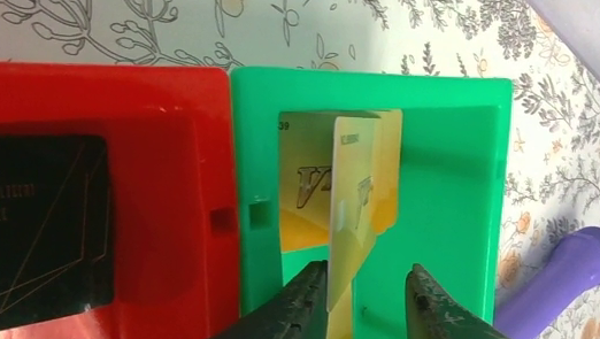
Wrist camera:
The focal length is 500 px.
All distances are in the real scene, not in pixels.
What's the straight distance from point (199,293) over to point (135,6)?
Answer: Approx. 10.7 cm.
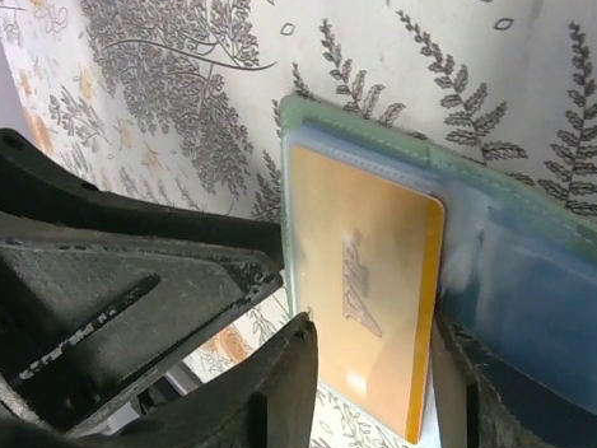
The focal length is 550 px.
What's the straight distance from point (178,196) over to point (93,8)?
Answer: Approx. 9.6 cm.
